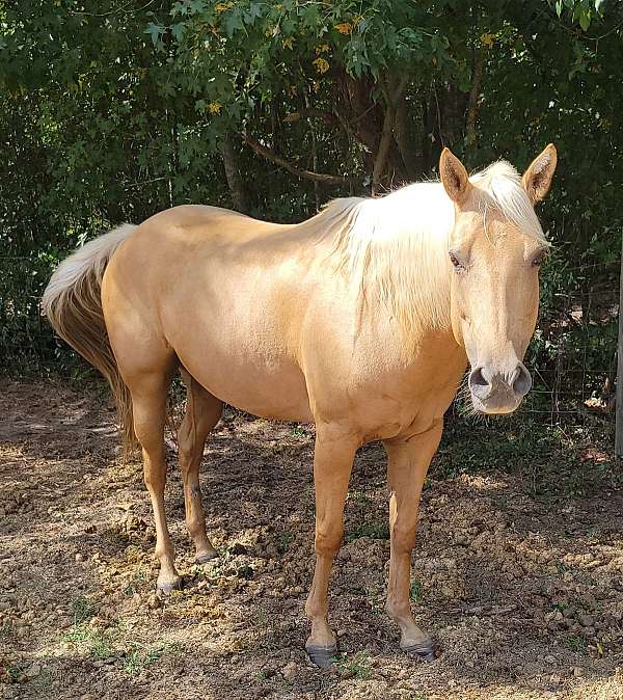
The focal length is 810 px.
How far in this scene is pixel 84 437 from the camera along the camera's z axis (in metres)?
5.92

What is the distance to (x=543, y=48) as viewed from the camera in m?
4.96

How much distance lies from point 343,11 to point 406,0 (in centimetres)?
33

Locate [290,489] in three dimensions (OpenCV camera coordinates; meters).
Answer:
(-0.13, 0.85, 4.94)

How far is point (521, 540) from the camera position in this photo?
4.22m

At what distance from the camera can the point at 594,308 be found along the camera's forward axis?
521 centimetres

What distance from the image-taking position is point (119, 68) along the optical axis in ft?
18.3

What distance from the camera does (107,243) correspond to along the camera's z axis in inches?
167

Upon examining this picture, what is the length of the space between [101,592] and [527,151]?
3655 millimetres

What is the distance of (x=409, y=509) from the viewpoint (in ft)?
10.7

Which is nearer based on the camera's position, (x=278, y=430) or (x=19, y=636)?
(x=19, y=636)

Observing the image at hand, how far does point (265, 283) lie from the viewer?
10.9 ft

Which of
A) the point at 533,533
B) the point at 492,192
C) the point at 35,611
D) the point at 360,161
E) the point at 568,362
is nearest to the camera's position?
the point at 492,192

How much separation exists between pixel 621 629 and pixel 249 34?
313 centimetres

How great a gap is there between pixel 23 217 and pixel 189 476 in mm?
4151

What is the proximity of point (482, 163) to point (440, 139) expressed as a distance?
575mm

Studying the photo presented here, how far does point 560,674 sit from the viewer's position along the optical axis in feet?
10.1

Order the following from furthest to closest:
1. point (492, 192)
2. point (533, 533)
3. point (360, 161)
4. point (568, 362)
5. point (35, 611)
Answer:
1. point (360, 161)
2. point (568, 362)
3. point (533, 533)
4. point (35, 611)
5. point (492, 192)

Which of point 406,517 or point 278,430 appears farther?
point 278,430

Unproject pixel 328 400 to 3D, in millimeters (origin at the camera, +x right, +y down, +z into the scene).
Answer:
(64, 187, 3006)

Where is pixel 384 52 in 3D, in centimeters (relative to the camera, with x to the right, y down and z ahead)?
(34, -137, 373)

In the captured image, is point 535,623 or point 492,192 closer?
point 492,192

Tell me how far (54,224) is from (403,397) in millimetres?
5115
